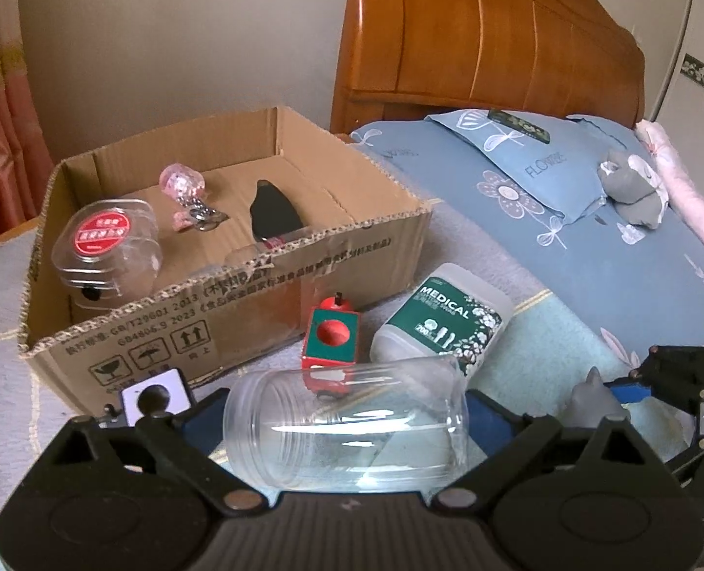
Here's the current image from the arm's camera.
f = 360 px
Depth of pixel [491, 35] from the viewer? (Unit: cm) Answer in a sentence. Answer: That's 77.6 centimetres.
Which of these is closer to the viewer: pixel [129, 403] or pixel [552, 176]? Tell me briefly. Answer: Pixel [129, 403], I think.
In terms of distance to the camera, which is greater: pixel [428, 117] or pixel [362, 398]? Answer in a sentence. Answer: Pixel [428, 117] is further.
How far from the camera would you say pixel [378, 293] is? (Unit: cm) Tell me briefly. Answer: Approximately 25.2 centimetres.
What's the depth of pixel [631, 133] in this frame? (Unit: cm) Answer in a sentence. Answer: Its depth is about 98.7 centimetres.
